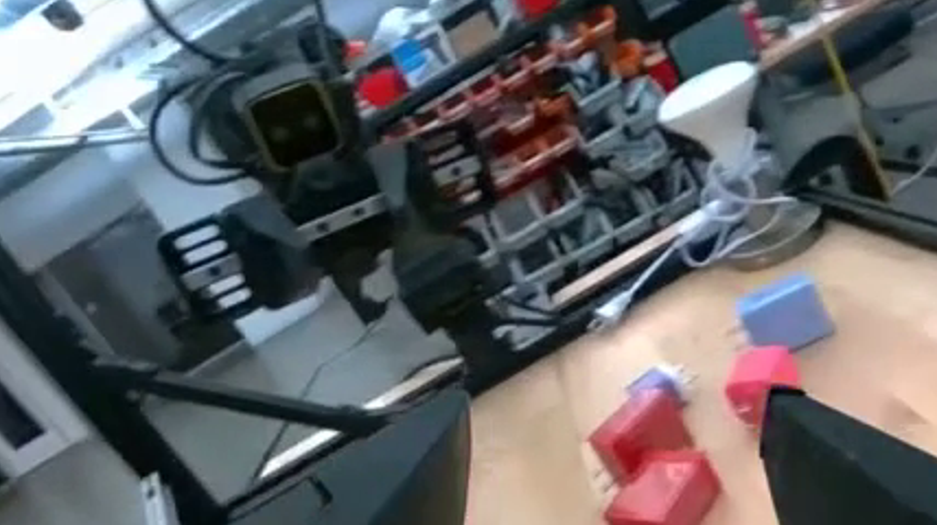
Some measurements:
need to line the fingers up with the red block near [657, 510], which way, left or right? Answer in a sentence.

The side of the gripper that the red block near [657, 510] is on is the right.

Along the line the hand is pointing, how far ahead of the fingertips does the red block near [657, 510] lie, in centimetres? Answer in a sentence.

Along where the gripper points, the separation between its tips and the red block near [657, 510] is 22.6 centimetres.

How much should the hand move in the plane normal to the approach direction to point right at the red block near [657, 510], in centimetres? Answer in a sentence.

Move the gripper 5.1 centimetres to the right and 18.9 centimetres down.

